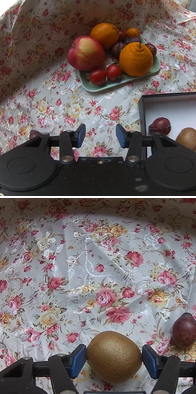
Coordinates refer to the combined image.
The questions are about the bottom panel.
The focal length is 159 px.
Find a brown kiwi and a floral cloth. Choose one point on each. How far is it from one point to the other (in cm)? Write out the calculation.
Brown kiwi: pixel (114, 356), depth ≈ 13.0 cm
Floral cloth: pixel (114, 268), depth ≈ 21.2 cm
Gap in the image plane ≈ 9.6 cm
Depth gap = 21.2 - 13.0 = 8.2 cm
Total distance = sqrt(gap in the image plane^2 + depth gap^2) = sqrt(9.6^2 + 8.2^2) = 12.6 cm
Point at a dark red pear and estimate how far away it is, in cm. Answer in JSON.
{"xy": [185, 330], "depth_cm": 16.6}
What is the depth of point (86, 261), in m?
0.222
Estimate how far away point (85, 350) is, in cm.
13.7
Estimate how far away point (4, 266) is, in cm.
23.7
